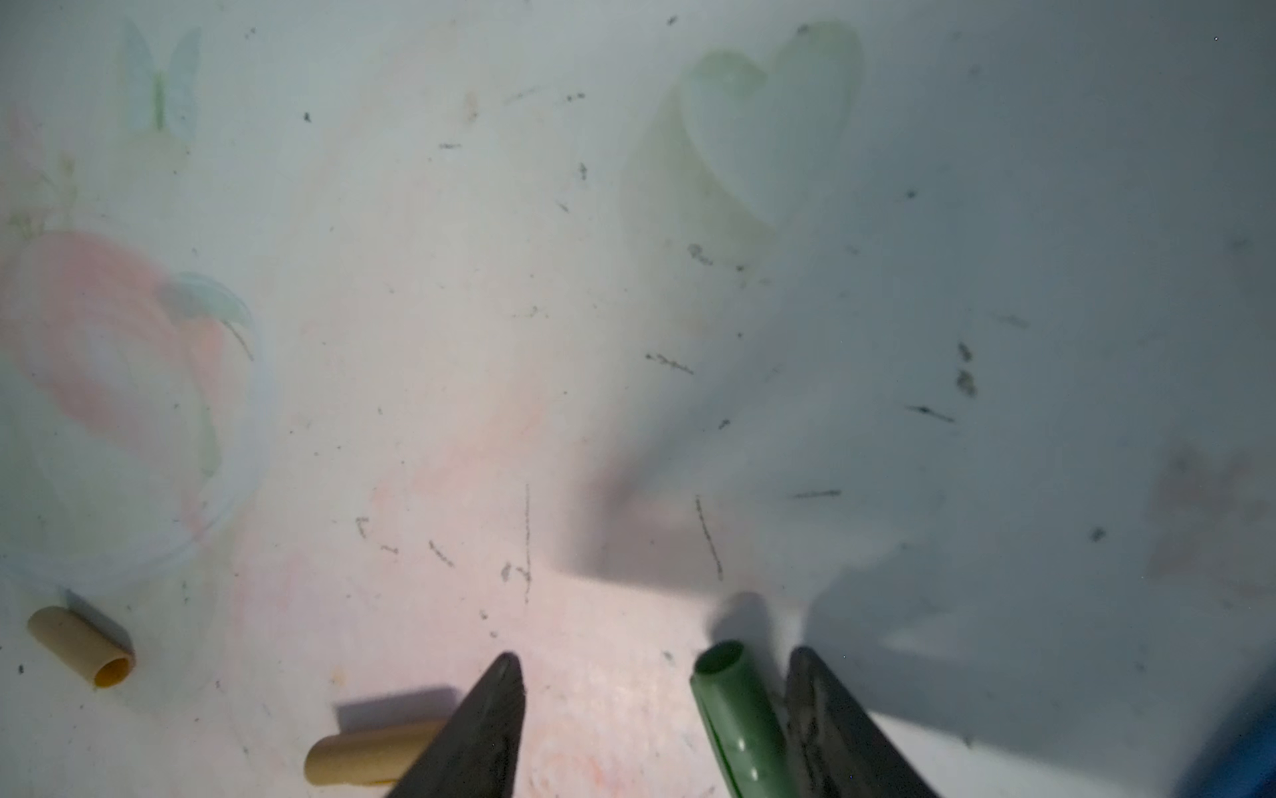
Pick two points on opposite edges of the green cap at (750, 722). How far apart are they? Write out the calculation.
Physical span ≈ 1.5 cm
Opposite edges: (709, 738), (774, 713)
Span in pixels = √((774 − 709)² + (738 − 713)²) = 70 px
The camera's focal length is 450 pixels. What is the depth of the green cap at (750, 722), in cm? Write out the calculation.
Distance = focal length × physical span / span in pixels = 450 × 1.5 / 70 = 9.6 cm
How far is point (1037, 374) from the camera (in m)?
0.078
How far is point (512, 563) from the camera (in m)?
0.120
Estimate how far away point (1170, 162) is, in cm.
6.9
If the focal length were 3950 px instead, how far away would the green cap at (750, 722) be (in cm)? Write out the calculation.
Distance = focal length × physical span / span in pixels = 3950 × 1.5 / 70 = 84.6 cm
